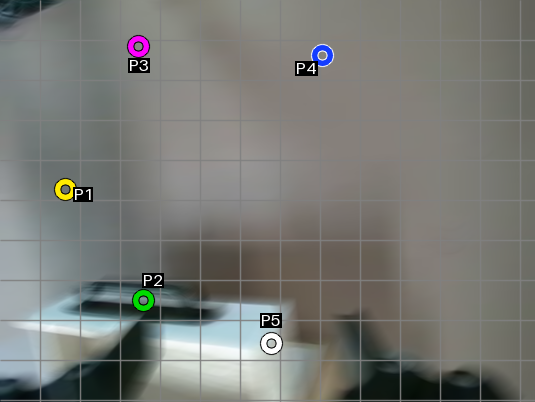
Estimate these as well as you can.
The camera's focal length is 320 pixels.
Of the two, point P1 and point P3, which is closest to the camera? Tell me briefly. Of point P1 and point P3, the lower depth value goes to point P3.
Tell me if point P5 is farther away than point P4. Nope
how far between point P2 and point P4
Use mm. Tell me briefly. Point P4 lies at a distance from point P2 of about 355mm.
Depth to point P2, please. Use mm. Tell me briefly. Point P2 lies at roughly 375mm from the camera.
